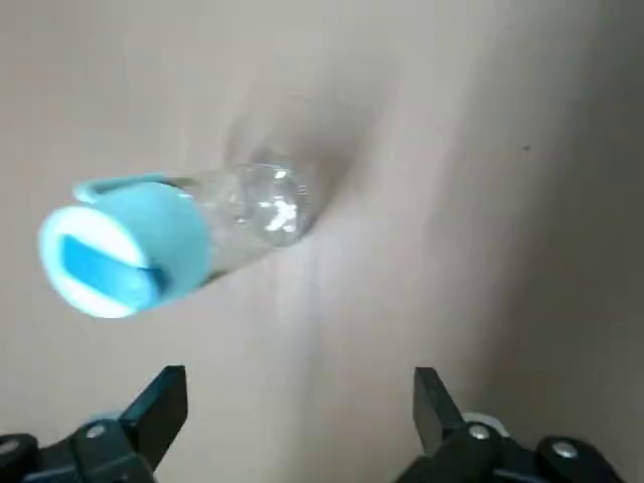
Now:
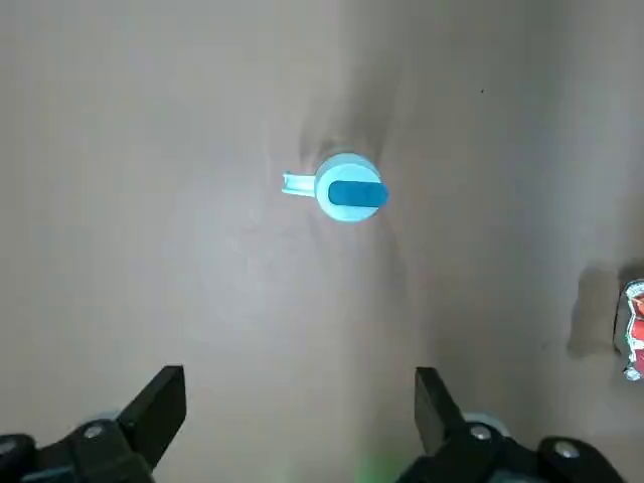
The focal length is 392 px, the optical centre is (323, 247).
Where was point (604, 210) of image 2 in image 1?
out of view
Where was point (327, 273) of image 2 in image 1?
[213, 324]
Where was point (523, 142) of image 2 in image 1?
[562, 258]
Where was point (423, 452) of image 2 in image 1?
on the gripper
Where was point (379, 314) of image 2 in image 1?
[265, 406]
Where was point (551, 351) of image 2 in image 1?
out of view
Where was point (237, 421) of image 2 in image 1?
hidden
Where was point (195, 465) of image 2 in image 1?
hidden
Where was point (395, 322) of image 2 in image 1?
[283, 426]
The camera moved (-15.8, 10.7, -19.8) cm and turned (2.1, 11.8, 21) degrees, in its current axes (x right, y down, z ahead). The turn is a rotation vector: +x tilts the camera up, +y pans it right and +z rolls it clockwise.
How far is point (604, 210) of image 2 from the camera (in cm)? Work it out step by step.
In image 1: out of view, so can't triangulate
Depth by eye ≈ 54.8 cm
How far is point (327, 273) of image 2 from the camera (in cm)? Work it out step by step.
In image 1: (213, 324)
Lens distortion: small
With the camera's turn undone = (213, 324) rotated by (-2.1, -11.8, -21) degrees = (162, 398)
Shift in x = 162 - 327 = -165 px
Pixels from centre = 162 - 323 = -161 px
Depth = (focal length * move right - pixels from centre * move ahead) / shift = (392 * (-15.8) - (-161) * (-19.8)) / (-165) = (-6193.6 - 3187.8) / (-165) = -9381.4 / (-165) = 56.9 cm
